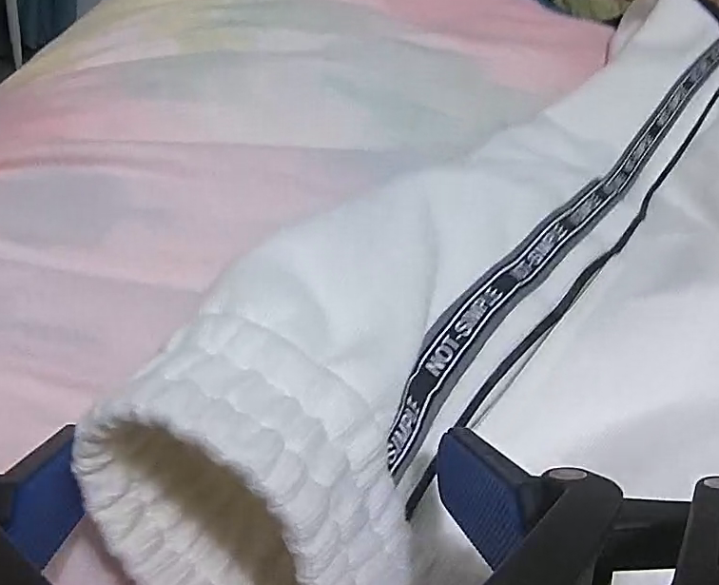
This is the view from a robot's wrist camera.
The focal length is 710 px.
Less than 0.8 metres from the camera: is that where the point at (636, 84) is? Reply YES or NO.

YES

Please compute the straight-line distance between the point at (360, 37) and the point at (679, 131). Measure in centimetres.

21.9

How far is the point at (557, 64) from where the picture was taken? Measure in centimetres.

51.2

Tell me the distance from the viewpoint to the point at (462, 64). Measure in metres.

0.449

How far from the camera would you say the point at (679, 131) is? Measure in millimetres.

432

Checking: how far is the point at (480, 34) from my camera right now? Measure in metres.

0.513

